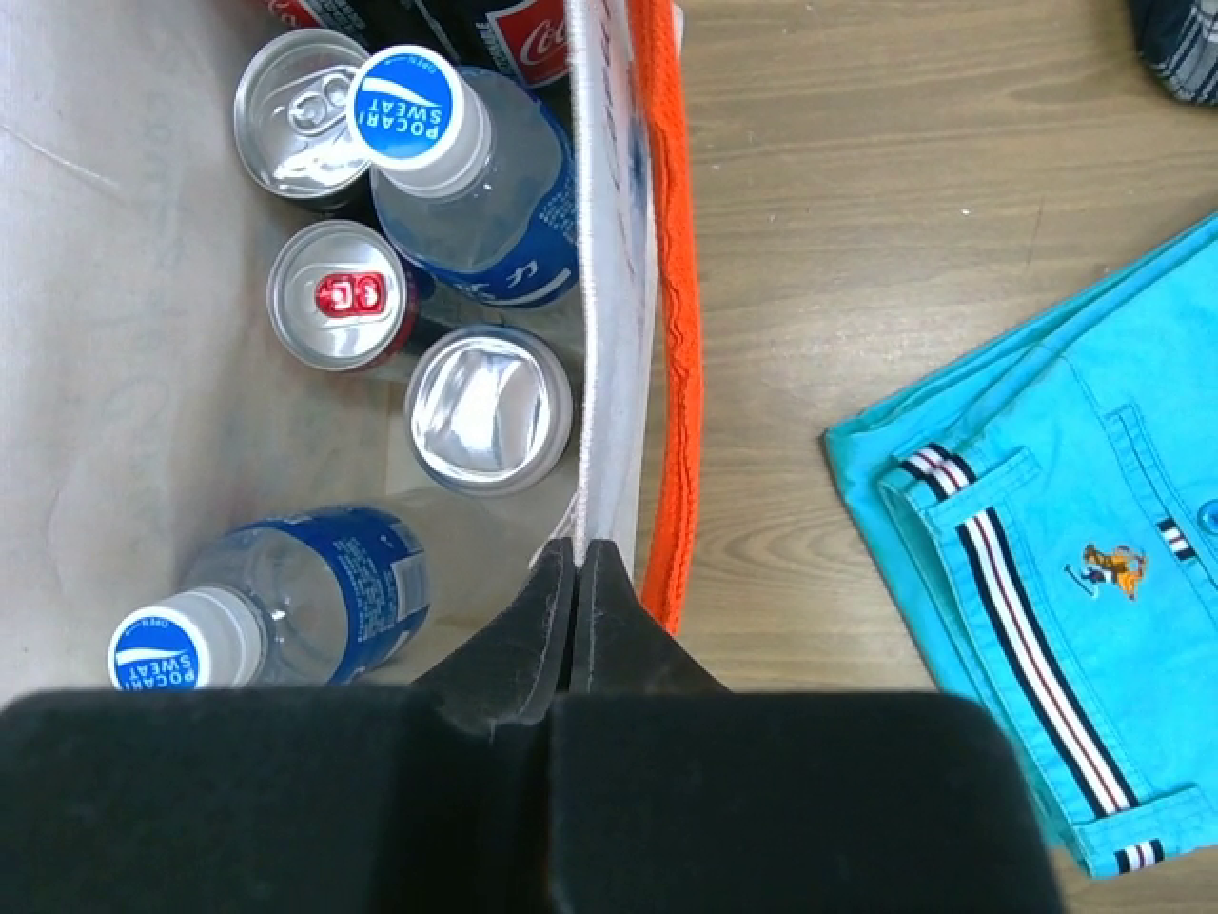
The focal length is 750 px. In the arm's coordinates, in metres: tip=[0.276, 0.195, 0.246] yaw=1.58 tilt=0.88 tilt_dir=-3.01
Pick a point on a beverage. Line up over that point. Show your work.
Beverage: pixel (307, 598)
Spot straight below the gripper: (670, 500)
Gap right in the image ≈ -0.097 m
Gap up in the image ≈ -0.020 m
Image right, in the arm's axes = (cos(yaw), sin(yaw)) = (cos(1.58), sin(1.58)) = (-0.009, 1.000)
Image up, in the arm's axes = (-sin(yaw), cos(yaw)) = (-1.000, -0.009)
Move = gap right * image right + gap up * image up = -0.097 * (-0.009, 1.000) + (-0.020) * (-1.000, -0.009) = (0.021, -0.097) m
New position = tip + move = (0.276, 0.195) + (0.021, -0.097) = (0.297, 0.098) m
Length of the move = sqrt(0.021^2 + (-0.097)^2) = 0.099 m
Lined up already (within 0.02 m)? 0.099 >= 0.02, so no
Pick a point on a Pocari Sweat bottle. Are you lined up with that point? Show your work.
Pocari Sweat bottle: pixel (471, 160)
Spot straight below the gripper: (670, 500)
Gap right in the image ≈ -0.034 m
Gap up in the image ≈ 0.095 m
Image right, in the arm's axes = (cos(yaw), sin(yaw)) = (cos(1.58), sin(1.58)) = (-0.009, 1.000)
Image up, in the arm's axes = (-sin(yaw), cos(yaw)) = (-1.000, -0.009)
Move = gap right * image right + gap up * image up = -0.034 * (-0.009, 1.000) + 0.095 * (-1.000, -0.009) = (-0.095, -0.035) m
New position = tip + move = (0.276, 0.195) + (-0.095, -0.035) = (0.181, 0.160) m
Length of the move = sqrt((-0.095)^2 + (-0.035)^2) = 0.101 m
Lined up (within 0.02 m)? 0.101 >= 0.02, so no
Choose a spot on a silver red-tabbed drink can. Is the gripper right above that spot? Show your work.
Silver red-tabbed drink can: pixel (345, 296)
Spot straight below the gripper: (670, 500)
Gap right in the image ≈ -0.100 m
Gap up in the image ≈ 0.078 m
Image right, in the arm's axes = (cos(yaw), sin(yaw)) = (cos(1.58), sin(1.58)) = (-0.009, 1.000)
Image up, in the arm's axes = (-sin(yaw), cos(yaw)) = (-1.000, -0.009)
Move = gap right * image right + gap up * image up = -0.100 * (-0.009, 1.000) + 0.078 * (-1.000, -0.009) = (-0.077, -0.101) m
New position = tip + move = (0.276, 0.195) + (-0.077, -0.101) = (0.199, 0.094) m
Length of the move = sqrt((-0.077)^2 + (-0.101)^2) = 0.127 m
Lined up (within 0.02 m)? 0.127 >= 0.02, so no
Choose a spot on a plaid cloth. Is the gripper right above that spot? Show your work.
Plaid cloth: pixel (1173, 29)
Spot straight below the gripper: (670, 500)
Gap right in the image ≈ 0.221 m
Gap up in the image ≈ 0.203 m
Image right, in the arm's axes = (cos(yaw), sin(yaw)) = (cos(1.58), sin(1.58)) = (-0.009, 1.000)
Image up, in the arm's axes = (-sin(yaw), cos(yaw)) = (-1.000, -0.009)
Move = gap right * image right + gap up * image up = 0.221 * (-0.009, 1.000) + 0.203 * (-1.000, -0.009) = (-0.205, 0.219) m
New position = tip + move = (0.276, 0.195) + (-0.205, 0.219) = (0.071, 0.414) m
Length of the move = sqrt((-0.205)^2 + 0.219^2) = 0.300 m
Lined up (within 0.02 m)? 0.300 >= 0.02, so no
